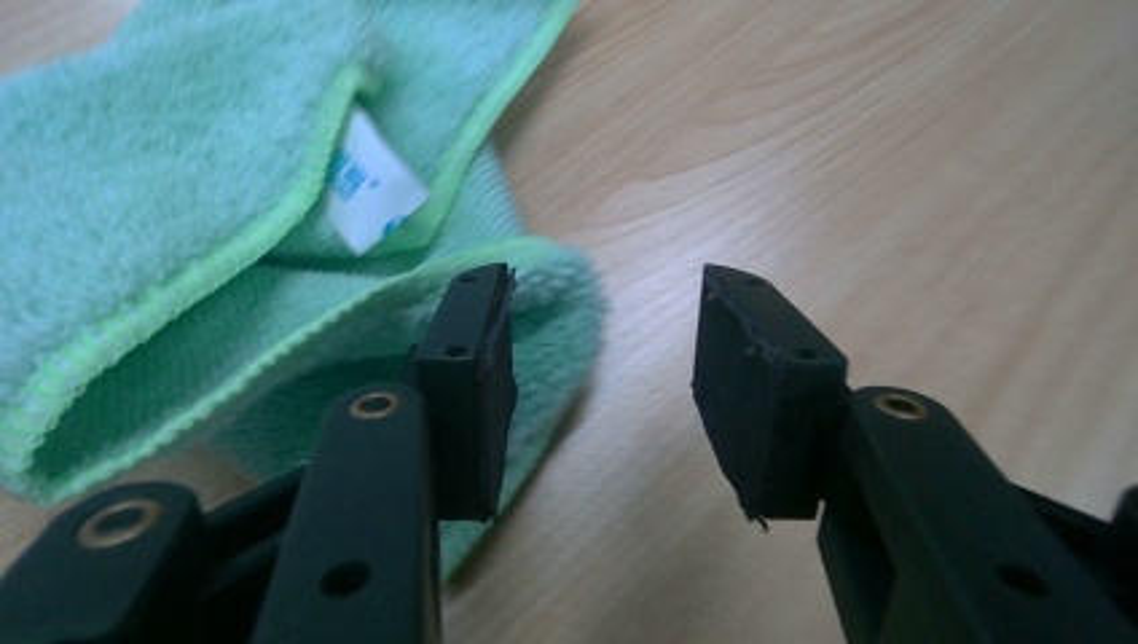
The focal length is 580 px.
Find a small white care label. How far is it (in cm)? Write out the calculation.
Pixel: (377, 194)
Edges: (324, 208), (394, 153)
Apparent size = √((394 − 324)² + (208 − 153)²) = 89 px
True size ≈ 2.0 cm
Depth = focal length × true size ÷ apparent size = 580 × 2.0 ÷ 89 = 13.0 cm
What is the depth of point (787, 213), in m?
0.159
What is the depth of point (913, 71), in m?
0.186
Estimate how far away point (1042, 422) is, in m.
0.137
